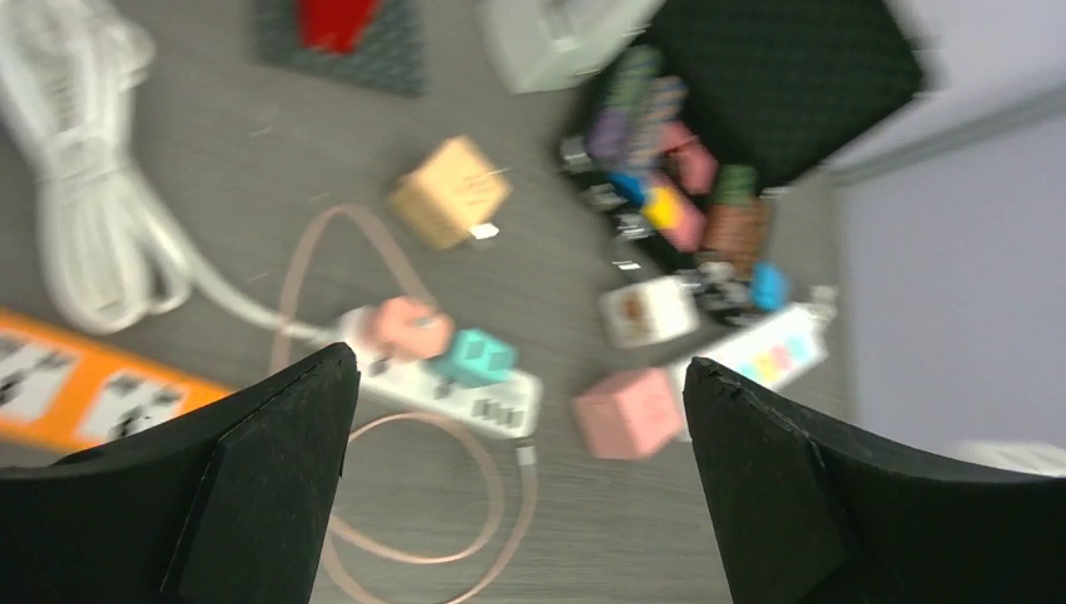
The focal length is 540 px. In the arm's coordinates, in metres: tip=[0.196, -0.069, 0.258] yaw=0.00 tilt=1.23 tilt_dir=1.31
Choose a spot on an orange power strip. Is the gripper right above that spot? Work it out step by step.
Orange power strip: pixel (83, 393)
Spot straight below the gripper: (289, 418)
Gap right in the image ≈ -0.104 m
Gap up in the image ≈ 0.006 m
Image right, in the arm's axes = (cos(yaw), sin(yaw)) = (cos(0.00), sin(0.00)) = (1.000, 0.000)
Image up, in the arm's axes = (-sin(yaw), cos(yaw)) = (0.000, 1.000)
Move = gap right × image right + gap up × image up = -0.104 × (1.000, 0.000) + 0.006 × (0.000, 1.000) = (-0.104, 0.006) m
New position = tip + move = (0.196, -0.069) + (-0.104, 0.006) = (0.092, -0.063) m
Length of the move = √((-0.104)² + 0.006²) = 0.104 m
Lined up (within 0.02 m)? 0.104 ≥ 0.02, so no
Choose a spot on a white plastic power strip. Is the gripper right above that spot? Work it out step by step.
White plastic power strip: pixel (498, 409)
Spot straight below the gripper: (289, 418)
Gap right in the image ≈ 0.139 m
Gap up in the image ≈ 0.011 m
Image right, in the arm's axes = (cos(yaw), sin(yaw)) = (cos(0.00), sin(0.00)) = (1.000, 0.000)
Image up, in the arm's axes = (-sin(yaw), cos(yaw)) = (0.000, 1.000)
Move = gap right × image right + gap up × image up = 0.139 × (1.000, 0.000) + 0.011 × (0.000, 1.000) = (0.139, 0.011) m
New position = tip + move = (0.196, -0.069) + (0.139, 0.011) = (0.335, -0.058) m
Length of the move = √(0.139² + 0.011²) = 0.139 m
Lined up (within 0.02 m)? 0.139 ≥ 0.02, so no
